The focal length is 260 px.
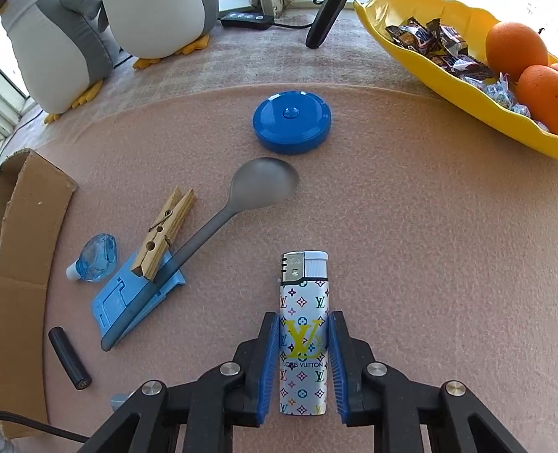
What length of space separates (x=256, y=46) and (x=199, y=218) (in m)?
0.191

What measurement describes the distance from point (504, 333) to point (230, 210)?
0.178 m

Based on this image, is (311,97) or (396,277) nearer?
(396,277)

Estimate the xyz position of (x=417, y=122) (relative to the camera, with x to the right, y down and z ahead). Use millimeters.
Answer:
(96, -77, 155)

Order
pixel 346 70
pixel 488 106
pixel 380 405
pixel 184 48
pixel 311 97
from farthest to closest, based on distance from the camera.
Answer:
pixel 184 48
pixel 346 70
pixel 311 97
pixel 488 106
pixel 380 405

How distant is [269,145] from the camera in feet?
0.512

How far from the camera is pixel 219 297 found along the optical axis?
0.135 metres

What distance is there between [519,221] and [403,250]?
96 mm

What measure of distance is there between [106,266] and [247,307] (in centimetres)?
10.3

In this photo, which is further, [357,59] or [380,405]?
[357,59]

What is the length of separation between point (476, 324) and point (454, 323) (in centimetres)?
1.6

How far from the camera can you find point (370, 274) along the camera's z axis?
12.7cm

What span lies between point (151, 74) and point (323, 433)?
0.358m

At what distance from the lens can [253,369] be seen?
0.247ft

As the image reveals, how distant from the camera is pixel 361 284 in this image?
126mm

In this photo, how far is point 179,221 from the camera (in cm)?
14.6

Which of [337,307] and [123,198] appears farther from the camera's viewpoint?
[123,198]

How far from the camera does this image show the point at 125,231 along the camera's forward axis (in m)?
0.162

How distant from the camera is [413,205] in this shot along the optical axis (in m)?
0.135

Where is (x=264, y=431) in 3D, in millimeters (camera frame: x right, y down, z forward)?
(-11, 108, 106)

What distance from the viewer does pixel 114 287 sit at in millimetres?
144

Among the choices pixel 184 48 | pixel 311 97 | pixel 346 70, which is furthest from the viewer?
pixel 184 48

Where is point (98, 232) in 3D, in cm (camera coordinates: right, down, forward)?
(-14.1, 0.1, 16.7)
